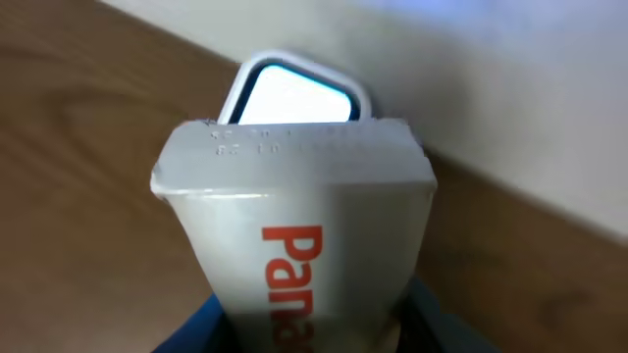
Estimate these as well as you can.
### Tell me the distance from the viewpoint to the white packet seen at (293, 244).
I'd estimate 6.1 centimeters.

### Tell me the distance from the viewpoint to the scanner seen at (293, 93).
I'd estimate 19.1 centimeters.

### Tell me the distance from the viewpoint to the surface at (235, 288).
I'd estimate 6.7 centimeters.

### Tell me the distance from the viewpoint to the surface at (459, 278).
I'd estimate 25.5 centimeters.

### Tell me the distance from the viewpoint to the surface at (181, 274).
I'd estimate 22.9 centimeters.

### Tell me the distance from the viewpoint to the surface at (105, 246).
I'd estimate 22.7 centimeters.

